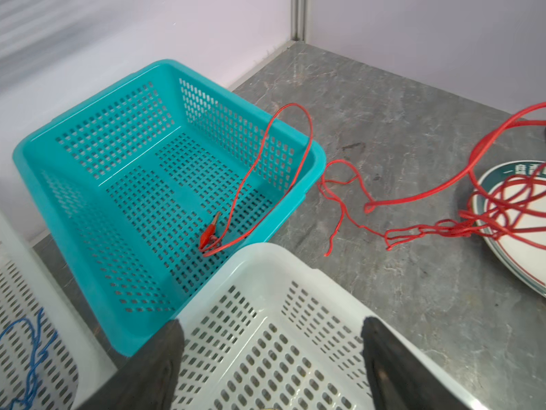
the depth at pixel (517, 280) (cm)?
~28.1 centimetres
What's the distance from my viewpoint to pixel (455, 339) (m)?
~0.257 metres
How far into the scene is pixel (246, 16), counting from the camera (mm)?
~498 millimetres
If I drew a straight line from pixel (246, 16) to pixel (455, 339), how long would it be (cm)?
~63.1 centimetres
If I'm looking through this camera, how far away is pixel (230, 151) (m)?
~0.390 metres
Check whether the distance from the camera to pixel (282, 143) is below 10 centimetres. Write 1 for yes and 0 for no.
0
